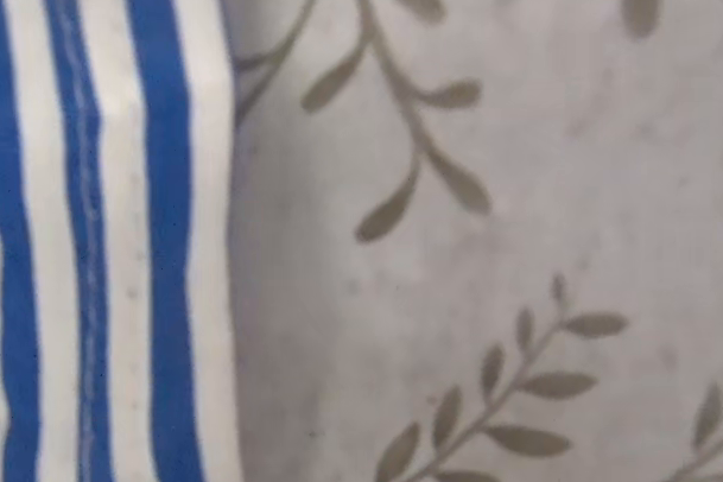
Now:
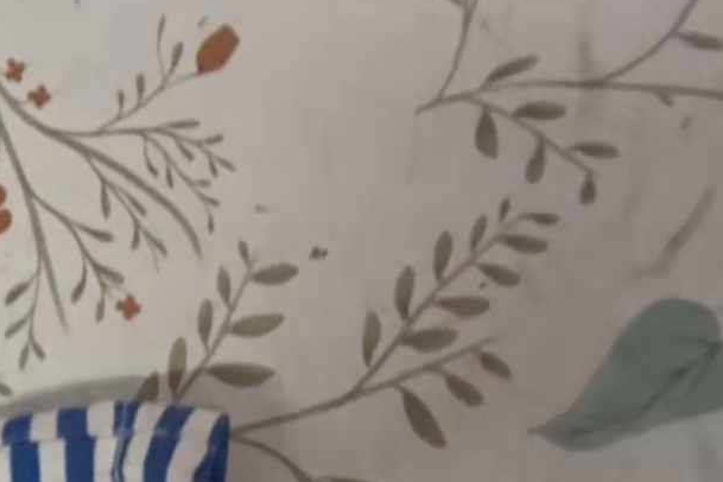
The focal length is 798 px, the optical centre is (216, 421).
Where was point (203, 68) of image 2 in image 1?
out of view
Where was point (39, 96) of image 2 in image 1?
out of view
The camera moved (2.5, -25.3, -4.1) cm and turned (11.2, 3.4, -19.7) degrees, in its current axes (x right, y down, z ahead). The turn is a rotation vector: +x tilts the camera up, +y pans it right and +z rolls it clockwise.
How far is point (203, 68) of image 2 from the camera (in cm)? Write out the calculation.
In image 1: out of view, so can't triangulate
Depth by eye: about 14.1 cm
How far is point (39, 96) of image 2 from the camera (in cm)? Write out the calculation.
In image 1: out of view, so can't triangulate
Depth by eye: about 14.5 cm
